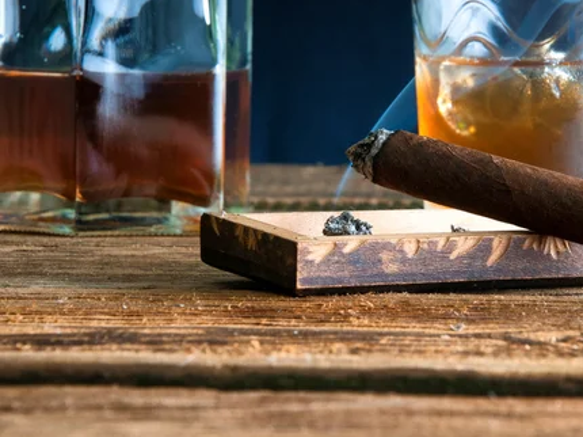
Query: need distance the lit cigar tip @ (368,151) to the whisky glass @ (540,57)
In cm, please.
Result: 8.9 centimetres
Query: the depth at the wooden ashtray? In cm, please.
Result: 52.5 centimetres
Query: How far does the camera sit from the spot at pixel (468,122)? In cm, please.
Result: 60.5 centimetres
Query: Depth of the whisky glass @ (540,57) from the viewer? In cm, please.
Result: 59.7 centimetres
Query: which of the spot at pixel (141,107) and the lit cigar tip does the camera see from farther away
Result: The spot at pixel (141,107)
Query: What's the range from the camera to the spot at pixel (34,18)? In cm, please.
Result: 64.8 centimetres
